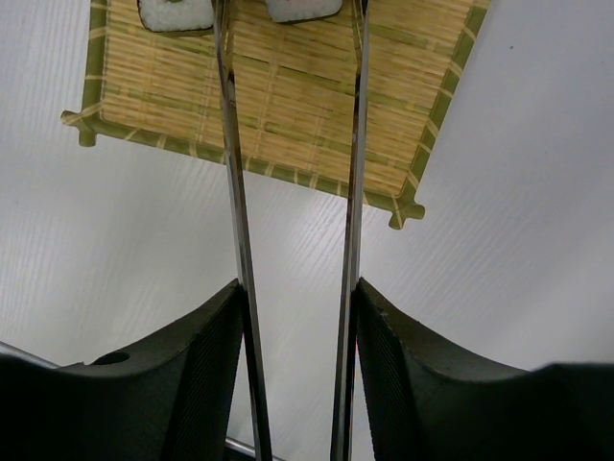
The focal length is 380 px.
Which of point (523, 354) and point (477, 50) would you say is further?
point (523, 354)

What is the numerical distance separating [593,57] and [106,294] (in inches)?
14.71

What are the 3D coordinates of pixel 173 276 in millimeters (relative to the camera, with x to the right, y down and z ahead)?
(-105, 33, 294)

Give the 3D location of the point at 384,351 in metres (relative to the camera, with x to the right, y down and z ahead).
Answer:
(0.019, 0.029, 0.093)

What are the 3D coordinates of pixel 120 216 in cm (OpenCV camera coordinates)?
(-13.7, -1.3, 27.4)

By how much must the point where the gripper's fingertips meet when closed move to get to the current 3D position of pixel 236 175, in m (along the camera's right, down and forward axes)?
(-0.044, -0.059, 0.104)

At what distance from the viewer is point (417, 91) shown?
22.0 centimetres

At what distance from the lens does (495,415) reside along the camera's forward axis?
0.04m

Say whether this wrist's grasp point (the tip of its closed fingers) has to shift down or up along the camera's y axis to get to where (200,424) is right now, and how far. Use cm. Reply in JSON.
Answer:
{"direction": "down", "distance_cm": 2.2}

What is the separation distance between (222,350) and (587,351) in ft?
1.07

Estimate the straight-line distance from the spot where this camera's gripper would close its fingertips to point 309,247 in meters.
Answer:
0.13

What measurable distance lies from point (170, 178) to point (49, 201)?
9.7cm

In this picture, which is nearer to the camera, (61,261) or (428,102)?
(428,102)

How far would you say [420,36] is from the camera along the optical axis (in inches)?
8.23

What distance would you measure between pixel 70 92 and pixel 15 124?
0.05 m

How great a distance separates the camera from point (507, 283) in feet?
0.92

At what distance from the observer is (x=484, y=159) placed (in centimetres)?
24.2

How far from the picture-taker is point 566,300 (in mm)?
282

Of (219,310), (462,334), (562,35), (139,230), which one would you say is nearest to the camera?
(219,310)

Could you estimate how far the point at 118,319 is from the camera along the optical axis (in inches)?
12.43

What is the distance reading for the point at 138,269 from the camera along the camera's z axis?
29.3cm

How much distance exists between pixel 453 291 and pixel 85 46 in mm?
298

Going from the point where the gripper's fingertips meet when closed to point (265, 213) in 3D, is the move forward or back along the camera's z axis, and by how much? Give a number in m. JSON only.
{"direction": "forward", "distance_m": 0.117}

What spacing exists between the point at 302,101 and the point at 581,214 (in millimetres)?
203

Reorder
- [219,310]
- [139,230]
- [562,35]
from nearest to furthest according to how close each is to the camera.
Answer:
1. [219,310]
2. [562,35]
3. [139,230]

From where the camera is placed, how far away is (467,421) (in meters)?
0.05
